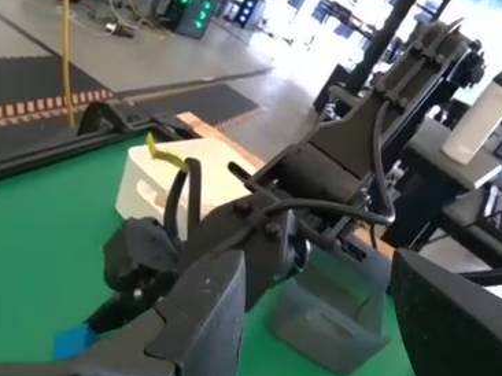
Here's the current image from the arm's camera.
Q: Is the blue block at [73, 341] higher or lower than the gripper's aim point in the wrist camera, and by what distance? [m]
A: down 0.19
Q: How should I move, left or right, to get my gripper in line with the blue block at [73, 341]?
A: left
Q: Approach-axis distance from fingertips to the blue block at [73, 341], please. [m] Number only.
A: 0.22
